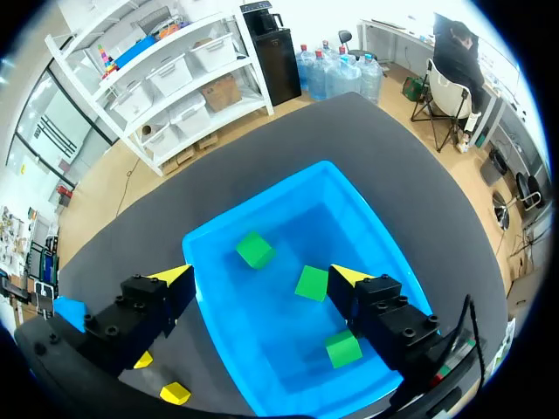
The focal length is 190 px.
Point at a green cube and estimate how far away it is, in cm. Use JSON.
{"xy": [253, 249], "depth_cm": 18.9}
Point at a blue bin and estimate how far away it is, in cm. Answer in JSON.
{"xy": [268, 332], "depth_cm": 16.7}
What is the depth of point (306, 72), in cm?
122.4
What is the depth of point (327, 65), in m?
1.032
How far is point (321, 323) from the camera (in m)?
0.161
